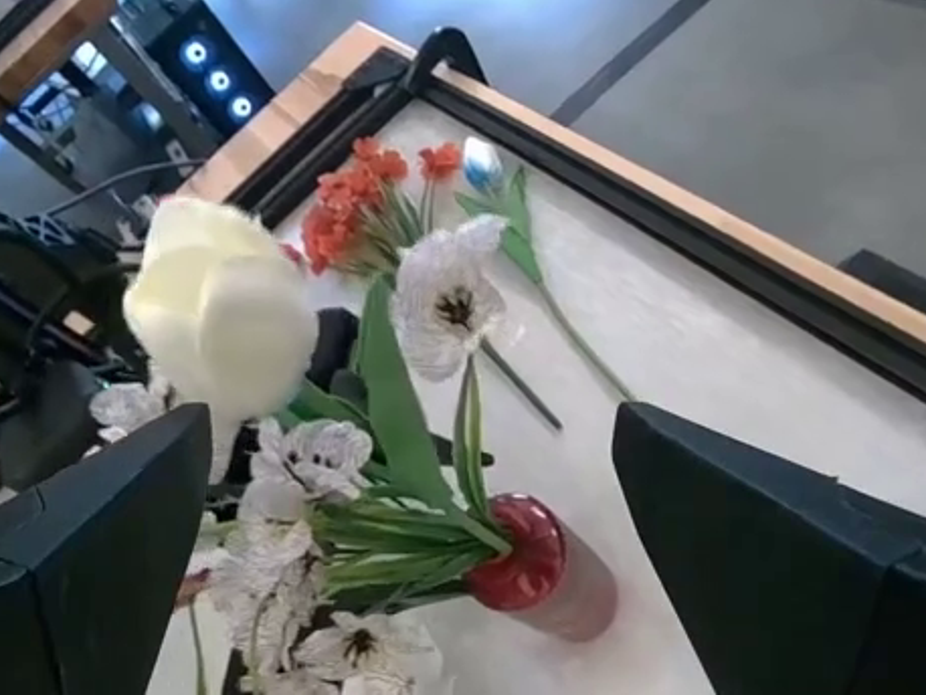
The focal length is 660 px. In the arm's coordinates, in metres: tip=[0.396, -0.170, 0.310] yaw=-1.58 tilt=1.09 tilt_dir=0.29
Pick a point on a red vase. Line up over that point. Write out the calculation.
Red vase: at (546, 582)
Spot straight below the gripper: (688, 691)
Offset right in the picture ≈ -0.032 m
Offset up in the picture ≈ 0.028 m
Picture right, in the arm's axes = (cos(yaw), sin(yaw)) = (cos(-1.58), sin(-1.58)) = (-0.009, -1.000)
Picture up, in the arm's axes = (-sin(yaw), cos(yaw)) = (1.000, -0.009)
Move = offset right × picture right + offset up × picture up = -0.032 × (-0.009, -1.000) + 0.028 × (1.000, -0.009) = (0.028, 0.032) m
Target = tip + move = (0.396, -0.170) + (0.028, 0.032) = (0.424, -0.138) m
Distance to move = √(0.028² + 0.032²) = 0.043 m
Already lined up (within 0.02 m)? 0.043 ≥ 0.02, so no
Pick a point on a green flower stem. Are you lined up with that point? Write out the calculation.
Green flower stem: at (506, 368)
Spot straight below the gripper: (688, 691)
Offset right in the picture ≈ -0.063 m
Offset up in the picture ≈ 0.200 m
Picture right, in the arm's axes = (cos(yaw), sin(yaw)) = (cos(-1.58), sin(-1.58)) = (-0.009, -1.000)
Picture up, in the arm's axes = (-sin(yaw), cos(yaw)) = (1.000, -0.009)
Move = offset right × picture right + offset up × picture up = -0.063 × (-0.009, -1.000) + 0.200 × (1.000, -0.009) = (0.201, 0.061) m
Target = tip + move = (0.396, -0.170) + (0.201, 0.061) = (0.597, -0.109) m
Distance to move = √(0.201² + 0.061²) = 0.210 m
Lined up (within 0.02 m)? 0.210 ≥ 0.02, so no
